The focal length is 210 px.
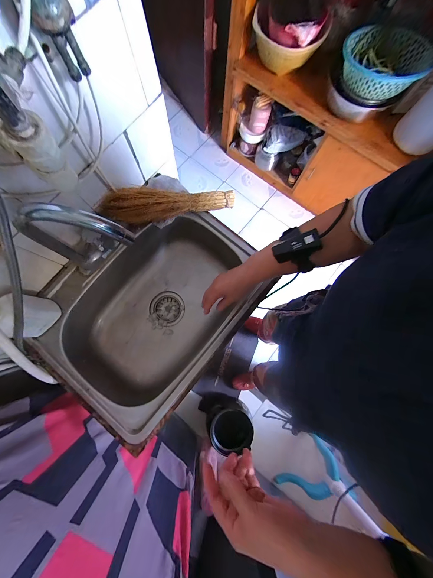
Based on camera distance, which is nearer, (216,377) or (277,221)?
(216,377)

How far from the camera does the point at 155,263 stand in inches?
25.10

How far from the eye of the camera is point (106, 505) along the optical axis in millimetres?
423

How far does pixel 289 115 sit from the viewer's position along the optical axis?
3.565 ft

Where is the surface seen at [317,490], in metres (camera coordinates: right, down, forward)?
(0.406, 0.822, 0.874)

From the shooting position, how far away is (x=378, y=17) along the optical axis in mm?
791

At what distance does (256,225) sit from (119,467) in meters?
1.231

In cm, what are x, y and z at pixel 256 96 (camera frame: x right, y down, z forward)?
(18.0, -90.8, 102.5)

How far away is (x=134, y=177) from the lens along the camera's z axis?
53.0cm

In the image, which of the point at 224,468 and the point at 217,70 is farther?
the point at 217,70

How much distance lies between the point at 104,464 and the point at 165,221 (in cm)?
61.8

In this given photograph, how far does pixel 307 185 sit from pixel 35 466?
4.652 ft

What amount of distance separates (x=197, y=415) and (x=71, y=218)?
1102 millimetres

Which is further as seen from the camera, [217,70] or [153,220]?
[217,70]

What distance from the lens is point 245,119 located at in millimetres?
1156

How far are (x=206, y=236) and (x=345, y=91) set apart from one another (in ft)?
2.603

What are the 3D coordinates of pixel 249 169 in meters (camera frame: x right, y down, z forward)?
(0.193, -0.752, 1.353)

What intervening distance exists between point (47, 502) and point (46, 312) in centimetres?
34.7

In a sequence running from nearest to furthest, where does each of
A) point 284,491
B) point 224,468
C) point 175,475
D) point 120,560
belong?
1. point 224,468
2. point 120,560
3. point 175,475
4. point 284,491

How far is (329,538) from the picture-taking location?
0.779 ft

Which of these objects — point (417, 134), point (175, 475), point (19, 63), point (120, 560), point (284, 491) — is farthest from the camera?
point (284, 491)

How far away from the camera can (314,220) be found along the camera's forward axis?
1.226 feet

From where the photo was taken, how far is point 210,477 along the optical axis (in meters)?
0.295
